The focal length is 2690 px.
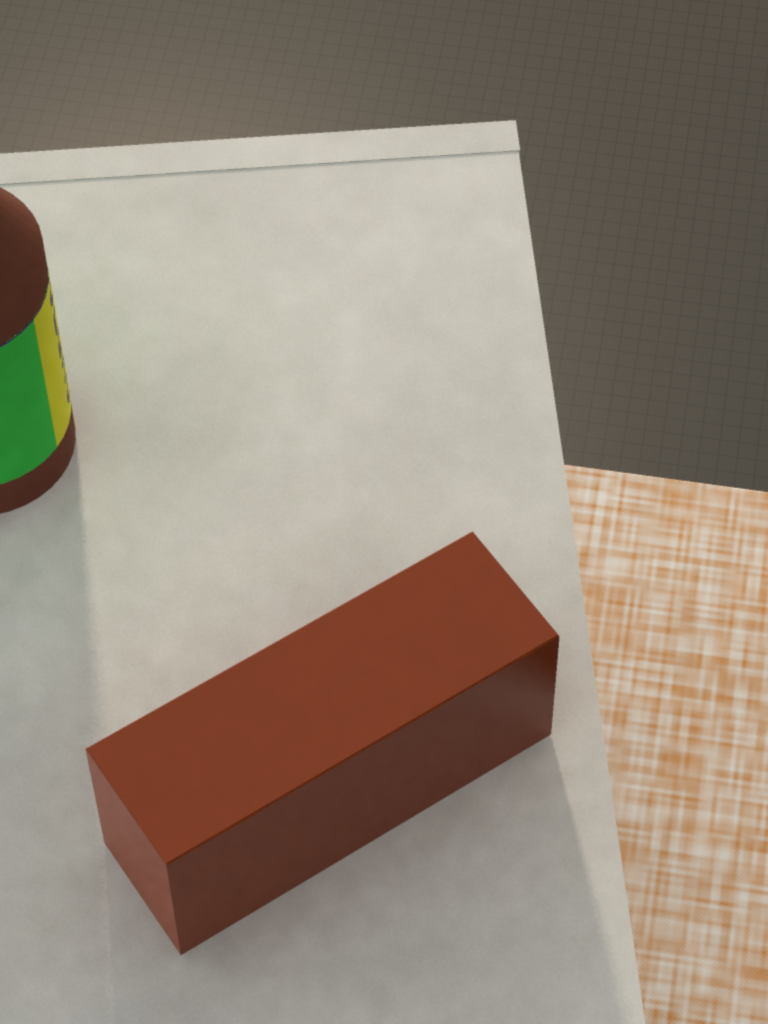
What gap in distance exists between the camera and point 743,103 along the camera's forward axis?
224.3 centimetres

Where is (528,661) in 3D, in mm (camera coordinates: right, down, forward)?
(39, 40, 725)

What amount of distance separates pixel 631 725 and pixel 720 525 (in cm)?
11.5

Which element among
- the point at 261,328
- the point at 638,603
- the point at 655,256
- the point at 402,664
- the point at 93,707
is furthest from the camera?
the point at 655,256

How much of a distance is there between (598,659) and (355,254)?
1.221ft

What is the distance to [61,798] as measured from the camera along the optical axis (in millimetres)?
759

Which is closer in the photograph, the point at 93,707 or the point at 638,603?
the point at 93,707

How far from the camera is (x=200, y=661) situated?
78.4 cm

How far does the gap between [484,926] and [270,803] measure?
0.08 m

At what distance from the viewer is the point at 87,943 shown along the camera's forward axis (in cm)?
73.4

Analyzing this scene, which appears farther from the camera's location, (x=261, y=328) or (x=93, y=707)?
(x=261, y=328)

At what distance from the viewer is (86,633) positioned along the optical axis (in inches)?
31.11

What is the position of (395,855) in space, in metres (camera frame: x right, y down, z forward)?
(0.003, 0.096, 0.748)

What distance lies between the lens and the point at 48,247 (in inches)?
34.42

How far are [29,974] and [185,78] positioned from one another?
5.295ft

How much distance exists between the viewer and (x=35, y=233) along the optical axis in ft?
2.48

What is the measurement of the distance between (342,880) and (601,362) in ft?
4.51

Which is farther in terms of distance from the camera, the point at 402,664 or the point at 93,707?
the point at 93,707

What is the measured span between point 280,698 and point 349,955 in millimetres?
75

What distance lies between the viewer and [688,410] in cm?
206.3

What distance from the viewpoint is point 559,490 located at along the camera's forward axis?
818 millimetres

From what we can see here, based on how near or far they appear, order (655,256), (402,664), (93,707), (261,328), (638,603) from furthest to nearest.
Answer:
(655,256) > (638,603) > (261,328) > (93,707) > (402,664)

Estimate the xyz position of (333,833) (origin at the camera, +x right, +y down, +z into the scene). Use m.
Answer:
(-0.014, 0.087, 0.732)
